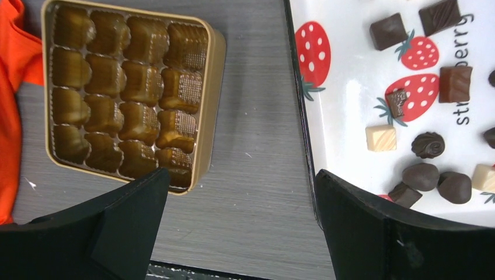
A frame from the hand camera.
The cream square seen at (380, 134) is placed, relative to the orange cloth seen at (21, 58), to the right in this shot.
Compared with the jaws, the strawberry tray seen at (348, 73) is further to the right in the image.
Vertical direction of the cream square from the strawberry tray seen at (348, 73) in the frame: down
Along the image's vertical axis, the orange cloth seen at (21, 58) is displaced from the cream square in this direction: up.
